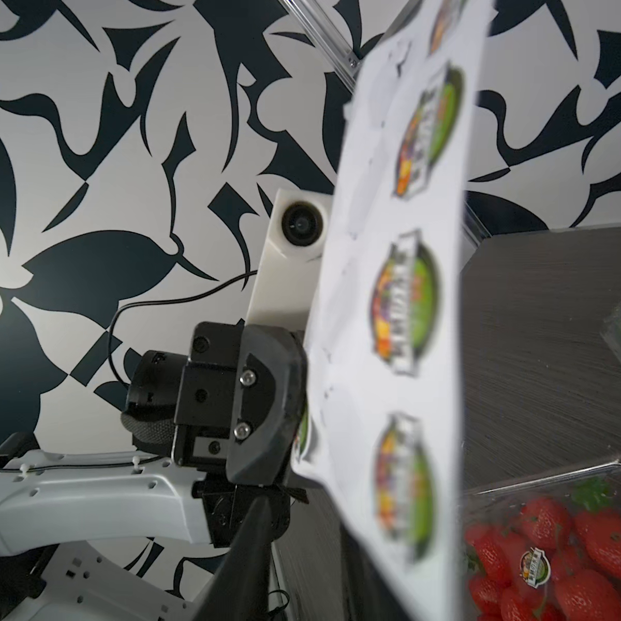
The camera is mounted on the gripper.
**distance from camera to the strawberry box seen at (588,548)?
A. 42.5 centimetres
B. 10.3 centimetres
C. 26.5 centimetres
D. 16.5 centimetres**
C

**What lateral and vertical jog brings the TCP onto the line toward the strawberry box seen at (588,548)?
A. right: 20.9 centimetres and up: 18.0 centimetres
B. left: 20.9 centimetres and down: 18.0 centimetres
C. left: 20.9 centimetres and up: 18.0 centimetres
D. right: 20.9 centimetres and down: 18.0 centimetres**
D

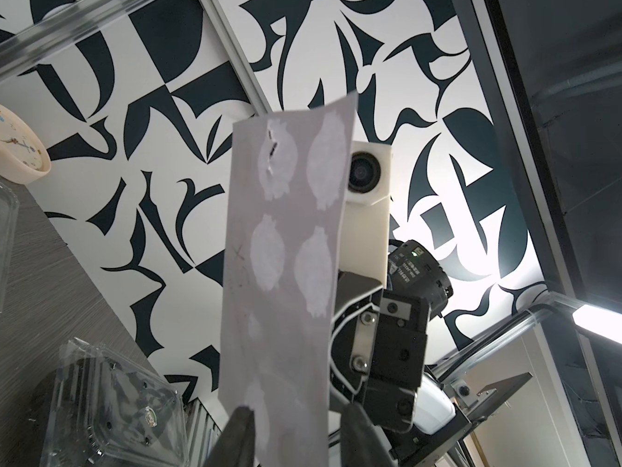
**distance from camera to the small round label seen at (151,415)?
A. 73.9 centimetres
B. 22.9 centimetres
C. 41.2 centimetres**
C

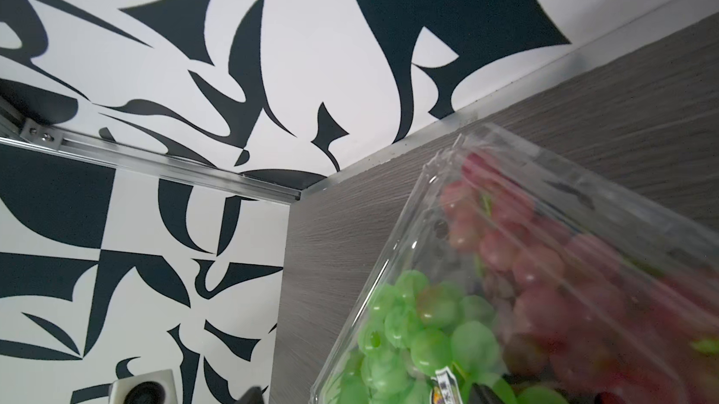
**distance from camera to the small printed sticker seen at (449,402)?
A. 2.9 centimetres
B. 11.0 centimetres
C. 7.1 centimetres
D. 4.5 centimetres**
B

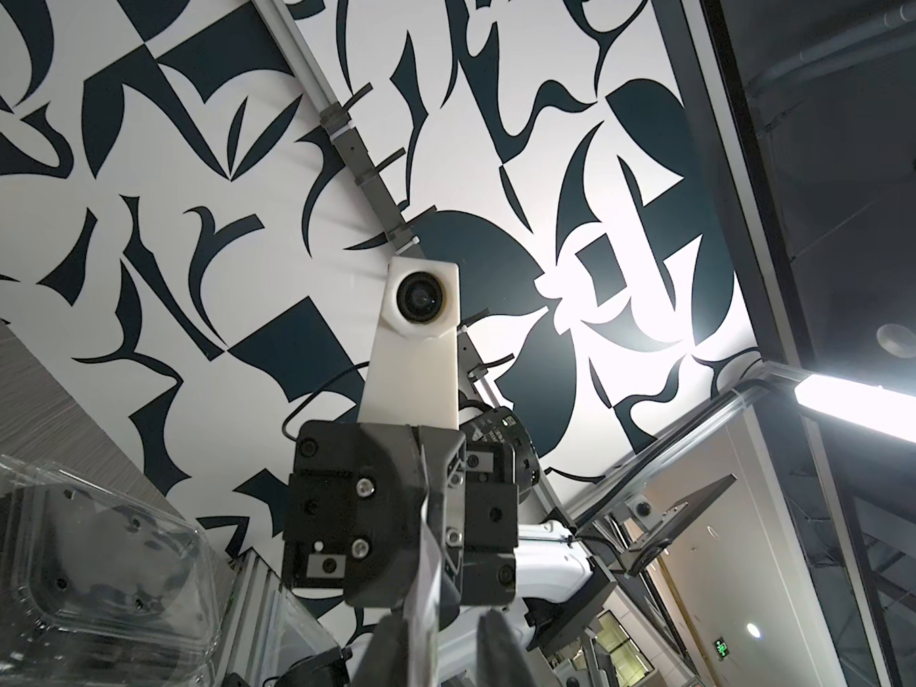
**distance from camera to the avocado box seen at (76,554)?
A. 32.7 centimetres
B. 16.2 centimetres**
A

